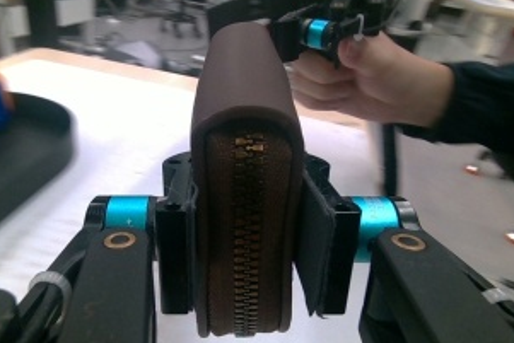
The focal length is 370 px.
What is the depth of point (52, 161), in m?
0.307
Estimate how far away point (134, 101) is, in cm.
47.7
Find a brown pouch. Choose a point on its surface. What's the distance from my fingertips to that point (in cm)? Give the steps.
Where the fingertips would meet: at (243, 199), depth ≈ 11.2 cm
Brown pouch: at (246, 137), depth ≈ 7.9 cm
Forward = object depth - fingertip depth = 7.9 - 11.2 = -3.3 cm
Right of the fingertips ≈ -0.3 cm
Down from the fingertips ≈ -1.5 cm
Distance = √(forward² + right² + down²) = √((-3.3)² + (-0.3)² + (-1.5)²) = 3.6 cm
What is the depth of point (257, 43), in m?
0.114
